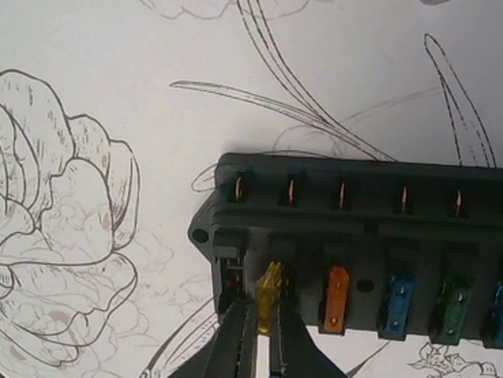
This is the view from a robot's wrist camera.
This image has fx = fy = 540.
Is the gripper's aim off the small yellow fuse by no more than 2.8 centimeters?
Yes.
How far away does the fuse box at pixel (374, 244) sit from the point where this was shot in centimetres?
Its depth is about 14.6 centimeters.
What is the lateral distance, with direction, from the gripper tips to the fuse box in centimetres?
Something like 3.4 centimeters right.
